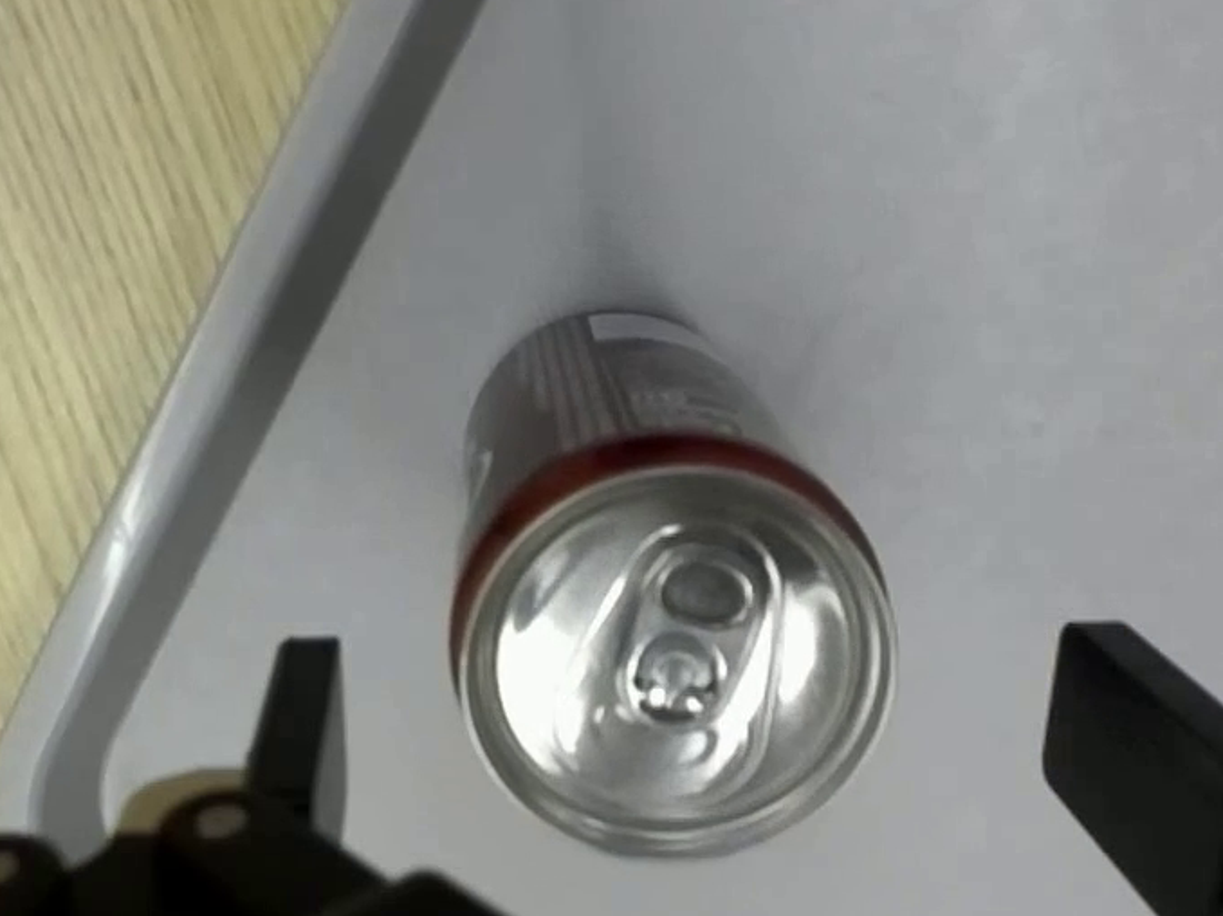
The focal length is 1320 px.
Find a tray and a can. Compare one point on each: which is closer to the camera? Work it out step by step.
Tray: pixel (1099, 192), depth ~ 24.2 cm
Can: pixel (675, 624), depth ~ 16.2 cm
Compare the depths: 16.2 < 24.2
Closer to the camera: can
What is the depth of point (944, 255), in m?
0.247
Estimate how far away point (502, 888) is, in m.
0.296
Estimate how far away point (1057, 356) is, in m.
0.252
